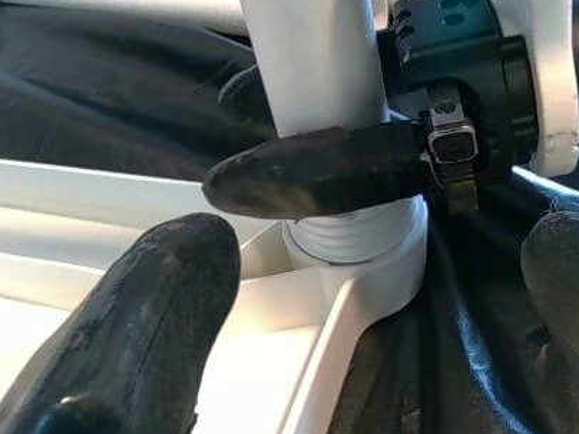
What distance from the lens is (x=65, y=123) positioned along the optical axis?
0.345 meters

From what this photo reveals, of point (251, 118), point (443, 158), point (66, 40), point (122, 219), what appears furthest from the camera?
point (66, 40)

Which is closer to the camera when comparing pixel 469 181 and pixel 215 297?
pixel 215 297

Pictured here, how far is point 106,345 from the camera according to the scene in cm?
6.7

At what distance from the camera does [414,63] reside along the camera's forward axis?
16.8 centimetres

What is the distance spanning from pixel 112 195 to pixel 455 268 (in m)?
0.159

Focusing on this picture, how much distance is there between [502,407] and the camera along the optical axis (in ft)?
0.593

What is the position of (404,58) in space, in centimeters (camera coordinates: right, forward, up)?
(3.5, 17.1, 4.8)

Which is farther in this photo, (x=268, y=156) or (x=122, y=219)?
(x=122, y=219)

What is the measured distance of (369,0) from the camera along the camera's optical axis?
0.171 m

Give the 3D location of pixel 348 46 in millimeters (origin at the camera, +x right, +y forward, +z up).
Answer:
(18, 171, 51)

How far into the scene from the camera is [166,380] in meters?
0.073

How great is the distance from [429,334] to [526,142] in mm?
80

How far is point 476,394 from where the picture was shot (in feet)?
0.612

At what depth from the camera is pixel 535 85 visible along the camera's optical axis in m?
0.159

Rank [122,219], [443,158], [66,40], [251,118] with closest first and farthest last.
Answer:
[443,158] → [251,118] → [122,219] → [66,40]

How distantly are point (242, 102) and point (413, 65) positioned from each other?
0.068 meters

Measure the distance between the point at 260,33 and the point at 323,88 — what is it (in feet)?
0.082

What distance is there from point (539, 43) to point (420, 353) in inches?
4.43

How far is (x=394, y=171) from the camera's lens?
0.170 m

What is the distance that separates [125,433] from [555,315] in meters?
0.066

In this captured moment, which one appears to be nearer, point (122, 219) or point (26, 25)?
point (122, 219)

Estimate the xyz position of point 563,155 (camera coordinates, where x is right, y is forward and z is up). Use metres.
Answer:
(0.082, 0.167, 0.018)
